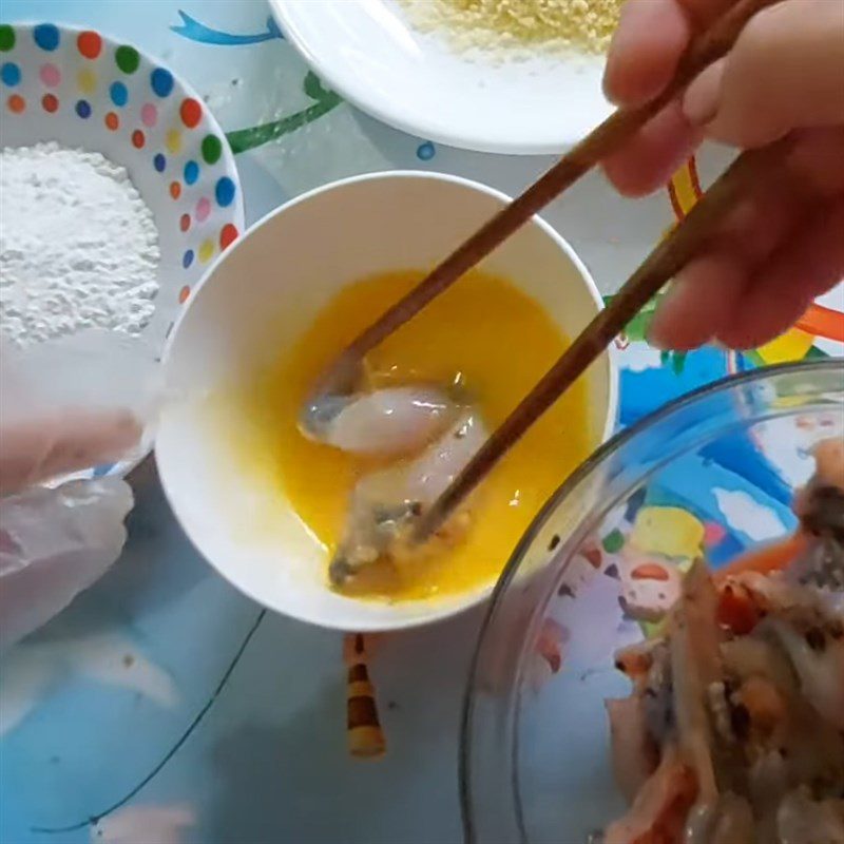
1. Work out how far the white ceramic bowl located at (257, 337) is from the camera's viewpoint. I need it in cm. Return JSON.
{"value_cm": 61.4}
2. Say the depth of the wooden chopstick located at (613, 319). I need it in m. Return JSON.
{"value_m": 0.497}
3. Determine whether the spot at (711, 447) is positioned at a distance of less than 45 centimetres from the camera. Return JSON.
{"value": false}
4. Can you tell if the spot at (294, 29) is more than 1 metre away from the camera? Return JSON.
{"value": false}
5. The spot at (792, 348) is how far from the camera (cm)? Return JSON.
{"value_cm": 60.7}
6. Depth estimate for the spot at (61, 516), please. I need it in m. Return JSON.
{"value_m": 0.572}
